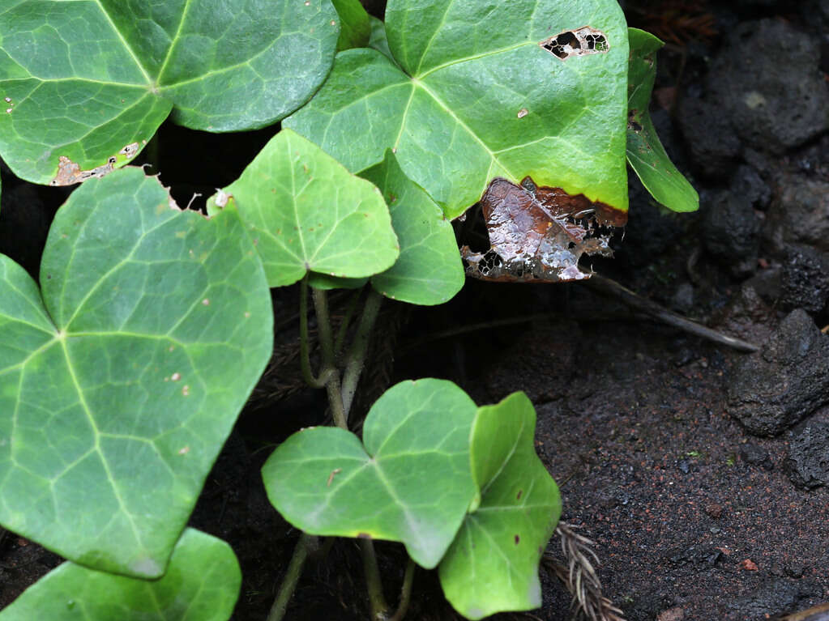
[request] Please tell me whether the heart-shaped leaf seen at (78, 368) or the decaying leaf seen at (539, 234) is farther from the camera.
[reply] decaying leaf
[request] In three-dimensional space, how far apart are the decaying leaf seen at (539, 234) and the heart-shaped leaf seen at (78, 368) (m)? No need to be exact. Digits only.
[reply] 0.08
